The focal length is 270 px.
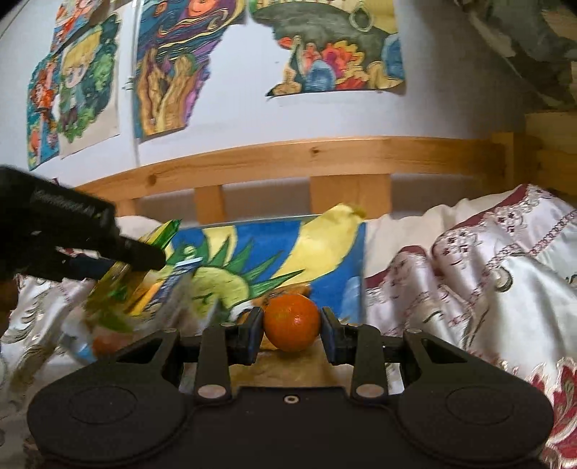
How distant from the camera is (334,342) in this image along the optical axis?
0.330ft

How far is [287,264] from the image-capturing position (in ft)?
1.081

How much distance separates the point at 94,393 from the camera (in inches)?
1.73

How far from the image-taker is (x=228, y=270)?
1.127ft

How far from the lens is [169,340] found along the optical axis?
0.081 metres

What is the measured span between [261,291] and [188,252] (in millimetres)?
161

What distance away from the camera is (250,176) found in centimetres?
39.2

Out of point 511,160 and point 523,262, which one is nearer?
point 523,262

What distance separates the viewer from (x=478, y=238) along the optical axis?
0.197 m

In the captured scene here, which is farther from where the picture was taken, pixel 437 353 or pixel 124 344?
pixel 124 344

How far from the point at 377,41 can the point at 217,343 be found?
1.624 feet

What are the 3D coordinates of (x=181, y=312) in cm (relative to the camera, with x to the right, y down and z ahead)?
(-10.3, 6.0, 23.3)

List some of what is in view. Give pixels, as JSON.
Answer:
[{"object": "blurred snacks", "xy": [119, 299]}]

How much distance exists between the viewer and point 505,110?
1.096 feet

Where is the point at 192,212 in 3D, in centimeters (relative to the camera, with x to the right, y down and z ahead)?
(-17.1, -6.2, 43.9)

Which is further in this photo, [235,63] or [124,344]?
[235,63]

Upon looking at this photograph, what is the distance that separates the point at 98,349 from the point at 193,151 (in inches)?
15.37

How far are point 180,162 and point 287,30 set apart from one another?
0.984ft
